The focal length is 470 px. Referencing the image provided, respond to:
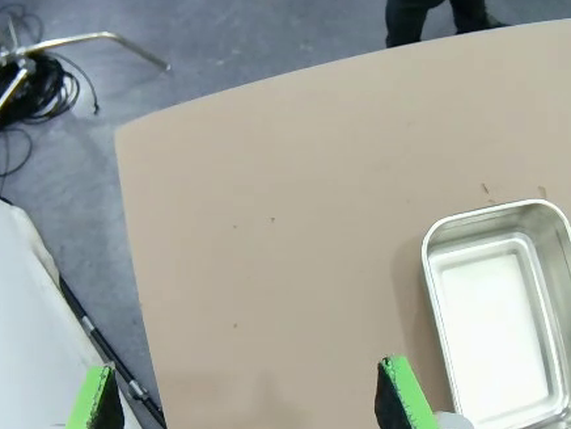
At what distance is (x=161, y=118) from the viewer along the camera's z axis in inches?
17.86

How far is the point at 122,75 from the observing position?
157.5cm

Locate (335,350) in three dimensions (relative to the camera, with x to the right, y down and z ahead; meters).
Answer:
(0.041, 0.108, 0.366)

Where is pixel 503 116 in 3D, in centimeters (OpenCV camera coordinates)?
(21.0, -9.7, 42.1)

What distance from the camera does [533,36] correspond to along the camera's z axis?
450mm

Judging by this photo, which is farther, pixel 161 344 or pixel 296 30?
pixel 296 30

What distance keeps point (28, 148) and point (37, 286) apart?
0.58m

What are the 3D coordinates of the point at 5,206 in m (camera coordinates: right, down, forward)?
(-0.907, -0.038, 1.365)

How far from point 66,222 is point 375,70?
1250 mm

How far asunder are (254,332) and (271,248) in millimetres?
72

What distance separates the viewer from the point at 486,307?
1.199ft

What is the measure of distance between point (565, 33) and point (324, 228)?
0.36 metres

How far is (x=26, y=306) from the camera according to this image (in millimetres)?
1081

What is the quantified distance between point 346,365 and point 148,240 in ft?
0.67

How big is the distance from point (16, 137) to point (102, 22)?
556mm

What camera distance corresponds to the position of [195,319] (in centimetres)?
38.6

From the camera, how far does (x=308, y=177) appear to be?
0.42 m

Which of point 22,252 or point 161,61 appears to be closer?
point 22,252

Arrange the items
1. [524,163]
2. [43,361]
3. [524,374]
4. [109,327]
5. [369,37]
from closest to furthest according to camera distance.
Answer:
[524,374]
[524,163]
[43,361]
[109,327]
[369,37]

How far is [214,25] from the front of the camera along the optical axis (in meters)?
1.60

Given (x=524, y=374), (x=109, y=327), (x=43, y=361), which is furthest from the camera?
(x=109, y=327)

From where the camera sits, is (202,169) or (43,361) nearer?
(202,169)

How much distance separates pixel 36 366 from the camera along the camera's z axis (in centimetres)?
92.8
